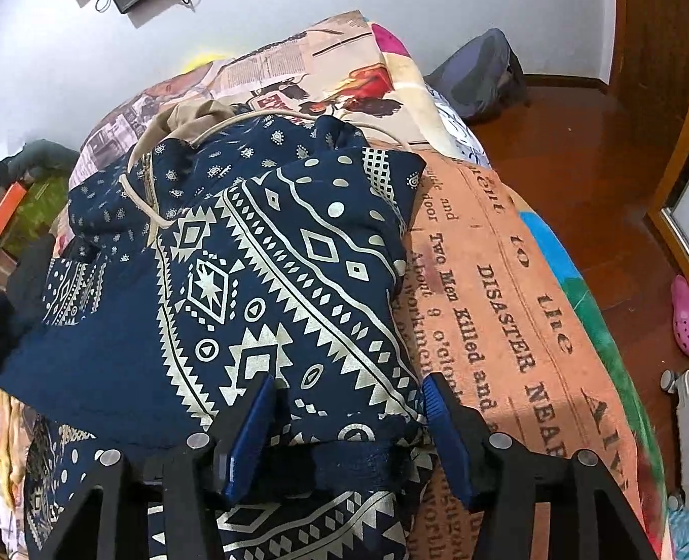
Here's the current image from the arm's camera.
- Euclidean the point at (451, 173)–the navy hoodie near (254, 291): 15.4 centimeters
- Euclidean the grey bag near (482, 73)–the point at (576, 195): 57.8 centimeters
- Euclidean the point at (194, 260)–the point at (436, 178): 15.9 centimeters
- Euclidean the point at (563, 208)–the point at (510, 392): 95.2 centimeters
- camera-to-point at (576, 195) distance: 79.7 centimeters
- the grey bag near (482, 73)/the navy hoodie near (254, 291) closer to camera: The navy hoodie
